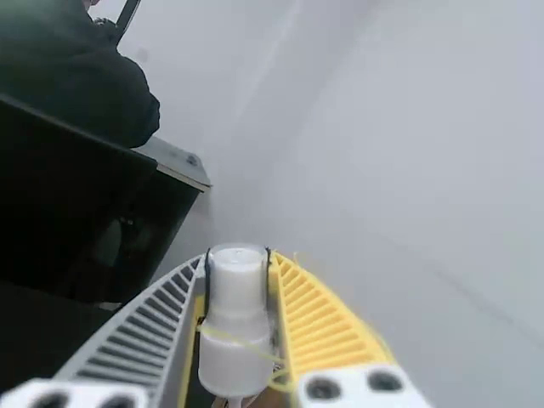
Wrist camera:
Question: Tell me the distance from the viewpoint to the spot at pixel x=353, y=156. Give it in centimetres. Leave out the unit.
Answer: 108.2

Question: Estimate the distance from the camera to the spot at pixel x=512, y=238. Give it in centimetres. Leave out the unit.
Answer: 74.0

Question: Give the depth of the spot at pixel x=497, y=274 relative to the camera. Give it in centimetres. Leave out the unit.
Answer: 74.7

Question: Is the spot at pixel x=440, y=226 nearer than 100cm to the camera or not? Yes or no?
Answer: yes

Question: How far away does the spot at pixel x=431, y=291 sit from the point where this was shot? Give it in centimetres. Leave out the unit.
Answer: 83.9

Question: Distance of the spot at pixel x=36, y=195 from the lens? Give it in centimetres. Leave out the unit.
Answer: 83.5

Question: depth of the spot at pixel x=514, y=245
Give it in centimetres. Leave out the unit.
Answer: 73.5

